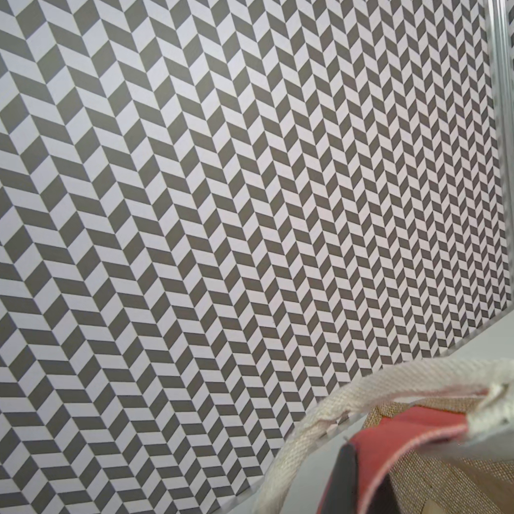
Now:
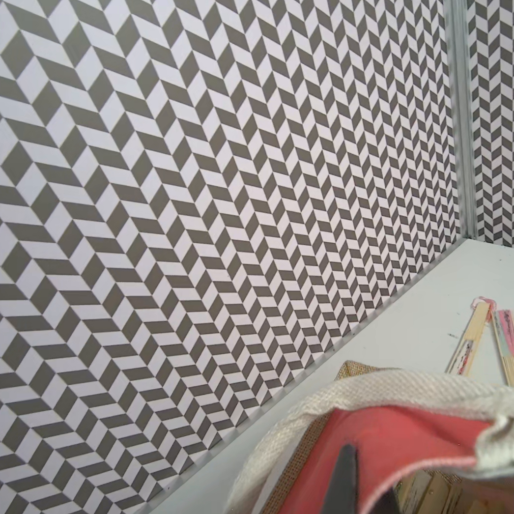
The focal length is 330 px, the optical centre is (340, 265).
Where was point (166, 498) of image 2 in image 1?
out of view
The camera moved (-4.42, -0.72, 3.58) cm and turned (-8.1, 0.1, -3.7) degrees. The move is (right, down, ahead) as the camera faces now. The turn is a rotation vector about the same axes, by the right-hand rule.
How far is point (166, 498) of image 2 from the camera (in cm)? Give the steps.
In image 1: out of view, so can't triangulate
Depth by eye ≈ 48.9 cm
